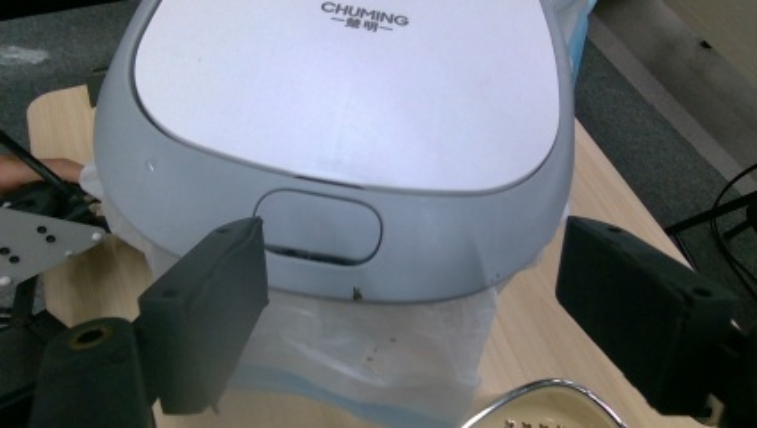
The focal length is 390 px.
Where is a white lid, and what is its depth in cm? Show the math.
Location: (407, 104)
Edges: (140, 95), (557, 95)
Span in the image = 557 - 140 = 417 px
Real span ≈ 16.2 cm
Distance = focal length · real span / span in the image = 390 · 16.2 / 417 = 15.2 cm
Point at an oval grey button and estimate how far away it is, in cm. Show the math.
Location: (322, 227)
Edges: (264, 218), (380, 238)
Span in the image = √((380 - 264)² + (238 - 218)²) = 118 px
Real span ≈ 3.8 cm
Distance = focal length · real span / span in the image = 390 · 3.8 / 118 = 12.6 cm
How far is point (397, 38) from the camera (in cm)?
15.9
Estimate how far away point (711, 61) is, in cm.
159.7
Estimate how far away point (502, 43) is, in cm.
16.7
